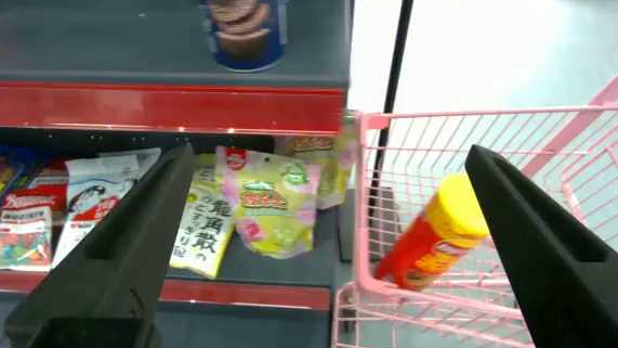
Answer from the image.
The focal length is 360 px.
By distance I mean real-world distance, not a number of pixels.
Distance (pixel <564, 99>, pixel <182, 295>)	6.9 ft
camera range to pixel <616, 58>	7.1 ft
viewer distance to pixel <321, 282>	2.0 ft
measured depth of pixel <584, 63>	7.0 ft
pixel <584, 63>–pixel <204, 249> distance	8.1 ft
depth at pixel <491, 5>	8.1 ft
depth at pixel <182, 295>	2.0 ft
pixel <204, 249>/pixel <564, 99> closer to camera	Pixel <204, 249>
